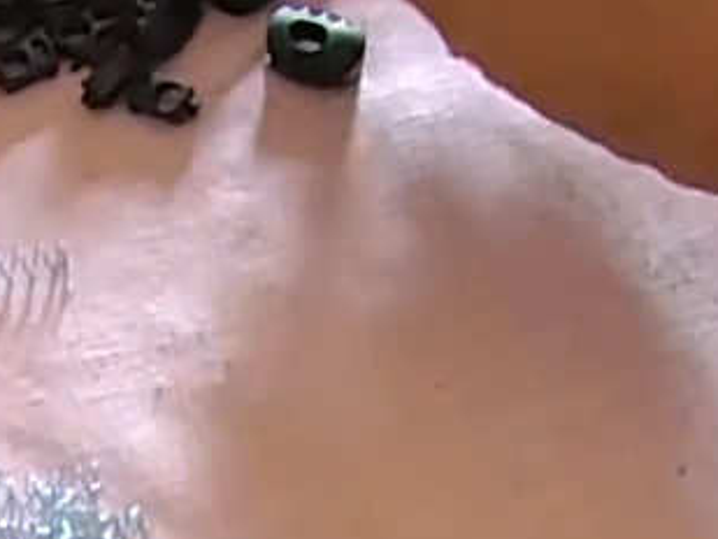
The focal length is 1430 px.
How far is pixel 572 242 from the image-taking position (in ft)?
1.014

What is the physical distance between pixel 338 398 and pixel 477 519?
3.7 centimetres

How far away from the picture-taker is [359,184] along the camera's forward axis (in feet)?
1.013

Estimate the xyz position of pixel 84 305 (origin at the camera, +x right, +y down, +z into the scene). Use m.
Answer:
(-0.057, 0.008, 0.295)

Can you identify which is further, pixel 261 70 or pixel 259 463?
pixel 261 70

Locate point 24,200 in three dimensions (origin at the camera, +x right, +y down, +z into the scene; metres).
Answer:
(-0.071, -0.015, 0.302)

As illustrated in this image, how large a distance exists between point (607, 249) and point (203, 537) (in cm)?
10.5

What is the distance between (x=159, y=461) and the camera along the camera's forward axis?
0.934ft

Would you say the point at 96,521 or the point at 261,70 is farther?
the point at 261,70

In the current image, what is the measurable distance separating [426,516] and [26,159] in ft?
0.371

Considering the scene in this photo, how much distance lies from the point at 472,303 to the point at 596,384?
0.099 feet

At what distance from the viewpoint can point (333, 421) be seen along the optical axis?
292mm

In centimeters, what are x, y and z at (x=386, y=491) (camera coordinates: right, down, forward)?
(0.5, 4.4, 28.8)

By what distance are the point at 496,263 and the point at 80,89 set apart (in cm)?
9.8

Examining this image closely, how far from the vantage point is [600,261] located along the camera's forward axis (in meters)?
0.308

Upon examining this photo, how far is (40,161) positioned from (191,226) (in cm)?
3.6

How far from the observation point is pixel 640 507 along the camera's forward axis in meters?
0.291

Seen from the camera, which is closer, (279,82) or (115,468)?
(115,468)

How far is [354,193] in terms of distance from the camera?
1.012 ft

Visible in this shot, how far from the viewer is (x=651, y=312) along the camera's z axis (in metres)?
0.306

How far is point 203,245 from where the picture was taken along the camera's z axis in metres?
0.302
